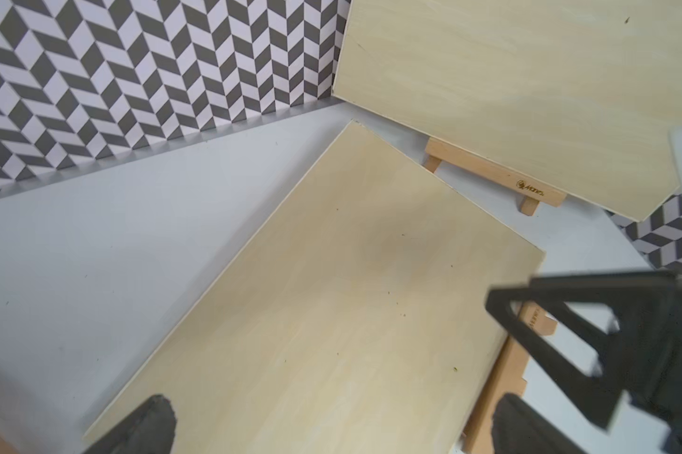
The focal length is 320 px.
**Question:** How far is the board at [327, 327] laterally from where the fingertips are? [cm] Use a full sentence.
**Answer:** The lateral shift required before the jaws line up with the board at [327, 327] is 2.5 centimeters right.

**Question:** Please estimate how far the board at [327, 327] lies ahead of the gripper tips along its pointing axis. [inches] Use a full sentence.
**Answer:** Along the gripper's pointing direction, the board at [327, 327] lies ahead of the fingertips by 9.4 inches.

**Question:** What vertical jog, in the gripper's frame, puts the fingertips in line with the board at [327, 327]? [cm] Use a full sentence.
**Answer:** The gripper's vertical error to the board at [327, 327], expressed in its own frame, is 15.8 centimeters down.

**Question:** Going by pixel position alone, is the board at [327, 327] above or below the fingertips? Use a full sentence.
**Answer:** In the picture, the board at [327, 327] is above the fingertips.

